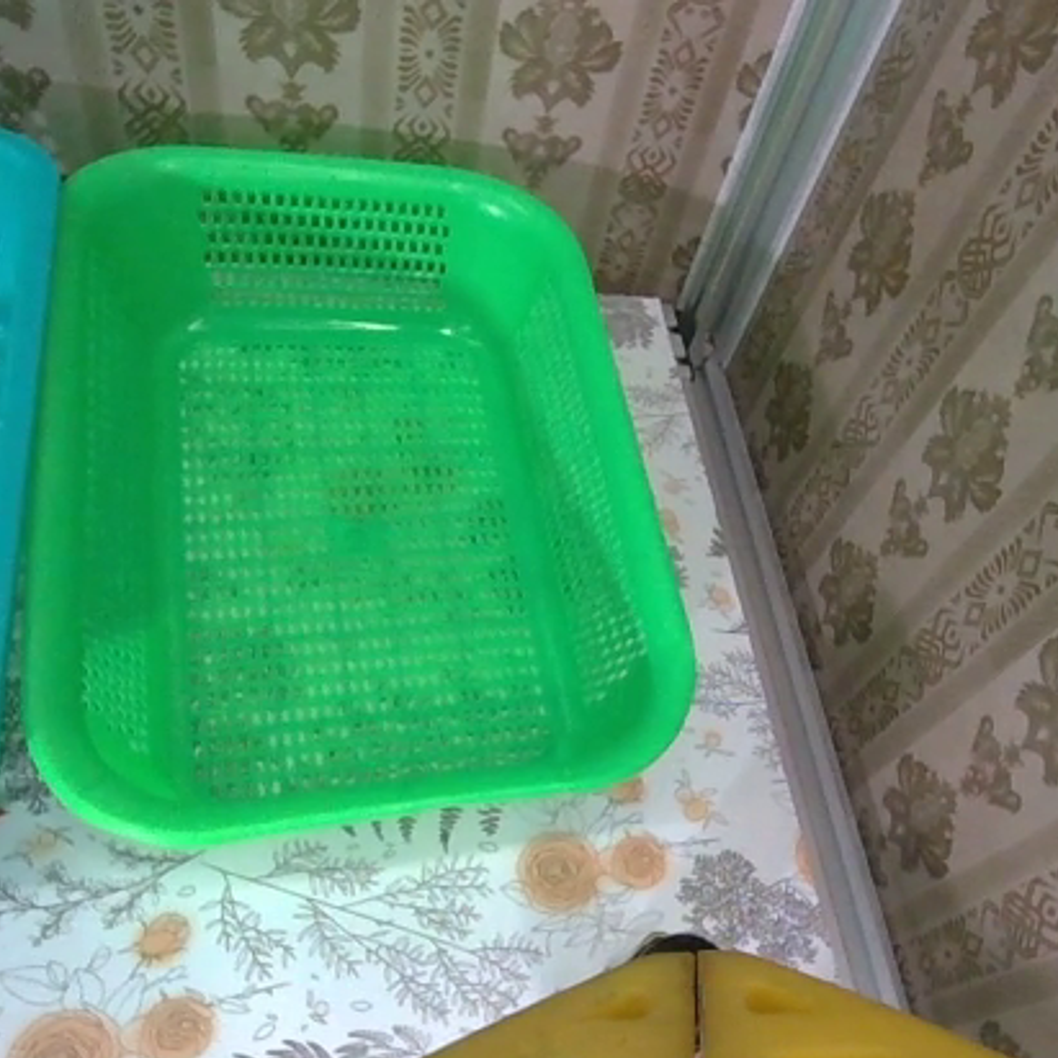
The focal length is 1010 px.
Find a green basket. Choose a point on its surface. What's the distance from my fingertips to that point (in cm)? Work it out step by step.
Where the fingertips would meet: pixel (694, 1000), depth: about 9.3 cm
Green basket: pixel (351, 577), depth: about 53.2 cm
Ahead = object depth - fingertip depth = 53.2 - 9.3 = 43.9 cm
Right of the fingertips: about -17.6 cm
Down from the fingertips: about -5.6 cm
Total distance = sqrt(ahead^2 + right^2 + down^2) = sqrt(43.9^2 + (-17.6)^2 + (-5.6)^2) = 47.6 cm
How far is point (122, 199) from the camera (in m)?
0.507
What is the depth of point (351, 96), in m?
0.556
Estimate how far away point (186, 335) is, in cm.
56.9
